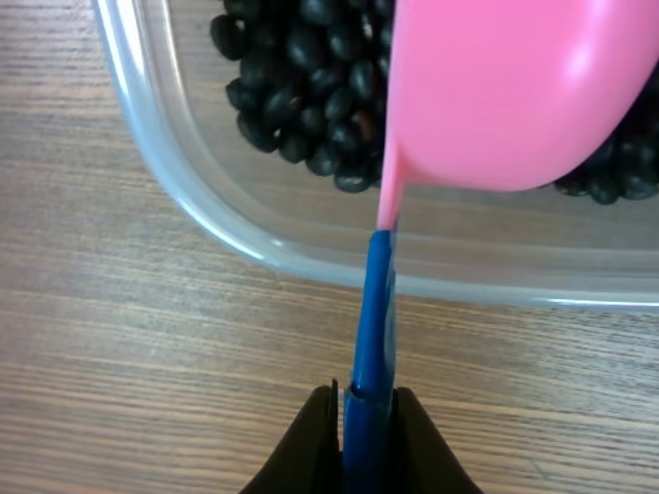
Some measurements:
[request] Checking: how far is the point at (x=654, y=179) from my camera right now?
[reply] 9.6cm
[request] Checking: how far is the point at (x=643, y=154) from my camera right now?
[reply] 9.5cm
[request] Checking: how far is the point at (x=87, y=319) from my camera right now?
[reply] 22.1cm
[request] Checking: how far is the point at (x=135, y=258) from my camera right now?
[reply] 19.9cm
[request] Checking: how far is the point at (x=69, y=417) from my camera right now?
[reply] 25.7cm
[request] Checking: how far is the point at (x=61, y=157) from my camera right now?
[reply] 18.5cm
